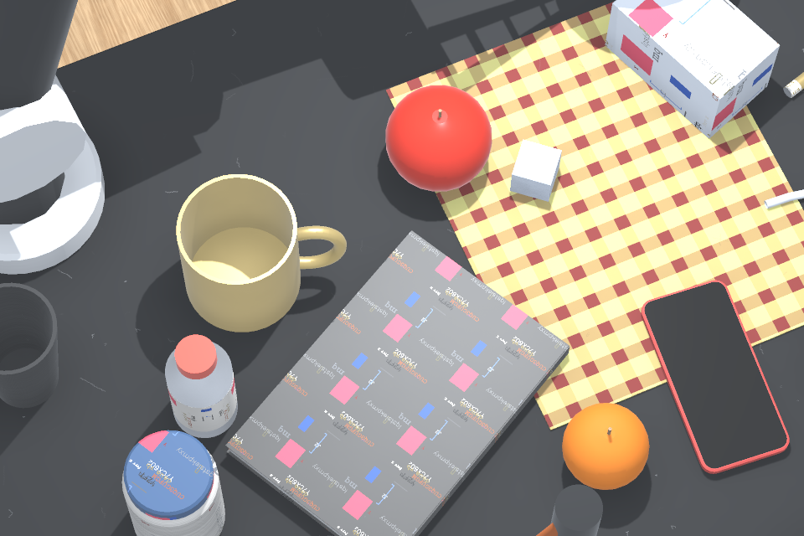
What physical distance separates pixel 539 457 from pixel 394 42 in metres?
0.372

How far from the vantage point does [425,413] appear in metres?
1.920

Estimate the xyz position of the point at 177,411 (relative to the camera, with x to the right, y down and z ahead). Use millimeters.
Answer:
(-168, 107, 1895)

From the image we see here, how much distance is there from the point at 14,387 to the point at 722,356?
0.538 meters

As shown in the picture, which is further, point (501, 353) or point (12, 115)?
point (501, 353)

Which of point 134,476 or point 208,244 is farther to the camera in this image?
point 208,244

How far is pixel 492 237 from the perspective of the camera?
199.4 centimetres

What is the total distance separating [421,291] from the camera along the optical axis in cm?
195.8

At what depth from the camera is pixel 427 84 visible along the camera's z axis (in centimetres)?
204.5

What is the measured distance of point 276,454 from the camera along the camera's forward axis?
190.6 cm

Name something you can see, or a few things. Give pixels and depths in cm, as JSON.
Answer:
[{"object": "bottle", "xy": [201, 387], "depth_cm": 184.6}, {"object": "jar", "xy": [172, 487], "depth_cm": 179.9}]

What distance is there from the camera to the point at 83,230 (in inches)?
77.49

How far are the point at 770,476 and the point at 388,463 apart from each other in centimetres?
29.1

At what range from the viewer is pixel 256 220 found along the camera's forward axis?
1.978 metres

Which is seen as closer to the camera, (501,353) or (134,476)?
(134,476)

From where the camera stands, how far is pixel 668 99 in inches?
80.13

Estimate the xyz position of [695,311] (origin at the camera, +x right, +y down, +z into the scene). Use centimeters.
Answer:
(22.7, 3.3, 196.2)

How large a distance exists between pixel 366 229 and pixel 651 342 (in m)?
0.241
